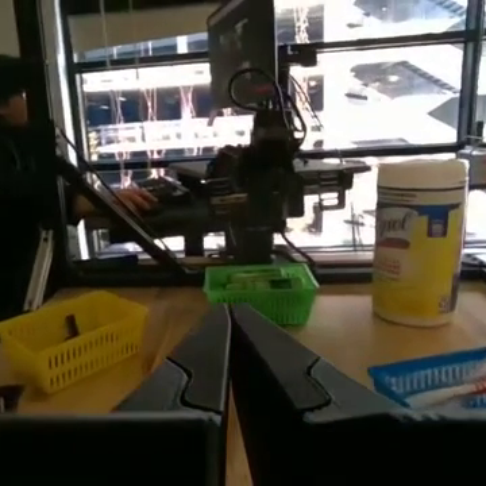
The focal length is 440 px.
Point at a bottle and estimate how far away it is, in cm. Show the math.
Location: (421, 184)
Endpoints: (415, 324), (424, 161)
Size in pixels = sqrt((424 - 415)^2 + (324 - 161)^2) = 163 px
Physical size: about 20.6 cm
Distance from the camera = focal length * physical size / size in pixels = 440 * 20.6 / 163 = 55.6 cm
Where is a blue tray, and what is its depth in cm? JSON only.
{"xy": [404, 378], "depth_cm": 36.9}
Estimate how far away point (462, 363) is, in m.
0.376
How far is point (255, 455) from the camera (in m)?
0.079
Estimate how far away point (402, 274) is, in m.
0.555
